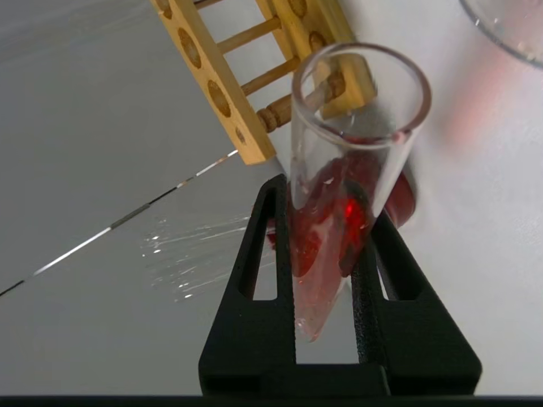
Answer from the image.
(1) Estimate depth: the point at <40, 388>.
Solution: I'd say 37.7 centimetres.
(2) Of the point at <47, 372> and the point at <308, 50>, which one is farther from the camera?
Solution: The farther one is the point at <47, 372>.
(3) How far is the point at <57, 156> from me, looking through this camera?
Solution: Depth: 36.6 centimetres.
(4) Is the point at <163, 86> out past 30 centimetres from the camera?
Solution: yep
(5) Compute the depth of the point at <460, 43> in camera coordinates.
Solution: Somewhere near 16.3 centimetres.
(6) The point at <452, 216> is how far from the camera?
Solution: It's roughly 23.6 centimetres from the lens.
